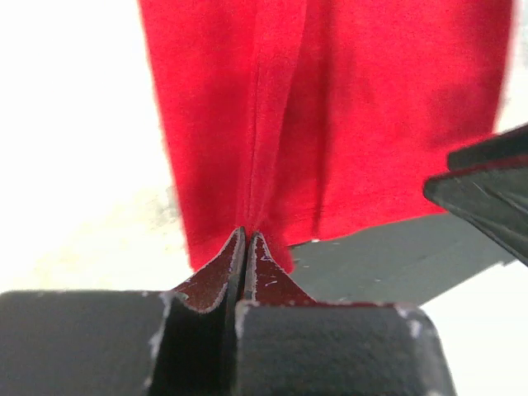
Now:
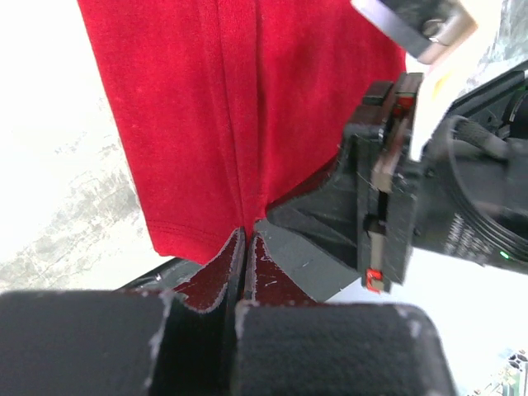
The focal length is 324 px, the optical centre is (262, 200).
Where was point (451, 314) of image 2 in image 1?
[497, 367]
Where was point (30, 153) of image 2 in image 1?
[60, 156]
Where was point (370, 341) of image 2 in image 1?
on the gripper
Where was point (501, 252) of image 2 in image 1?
out of view
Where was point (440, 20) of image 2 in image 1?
out of view
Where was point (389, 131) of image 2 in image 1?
moved
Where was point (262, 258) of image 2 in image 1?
on the gripper
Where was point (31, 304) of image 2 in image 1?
on the gripper
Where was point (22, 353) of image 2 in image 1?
on the gripper
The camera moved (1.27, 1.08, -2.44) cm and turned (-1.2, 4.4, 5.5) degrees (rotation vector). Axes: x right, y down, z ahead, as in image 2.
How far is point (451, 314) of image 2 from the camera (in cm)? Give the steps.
Match in image 1: (497, 367)
Lens distortion: small
Without the rotation = (497, 367) rotated by (1.2, -4.4, -5.5) degrees = (472, 330)
Parallax in x = 472 - 451 = 21 px
Pixels from centre = 472 - 262 = 210 px
Depth = (focal length × move right - pixels from centre × move ahead) / parallax = (324 × 1.27 - 210 × (-2.44)) / 21 = (411.48 - (-512.4)) / 21 = 923.88 / 21 = 44.0 cm
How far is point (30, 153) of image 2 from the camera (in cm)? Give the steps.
Match in image 1: (60, 156)
Lens distortion: small
Without the rotation = (60, 156) rotated by (1.2, -4.4, -5.5) degrees = (19, 168)
Parallax in y = 168 - 153 = 15 px
Pixels from centre = 168 - 200 = -32 px
Depth = (focal length × move down - pixels from centre × move ahead) / parallax = (324 × 1.08 - (-32) × (-2.44)) / 15 = (349.92 - 78.08) / 15 = 271.84 / 15 = 18.1 cm
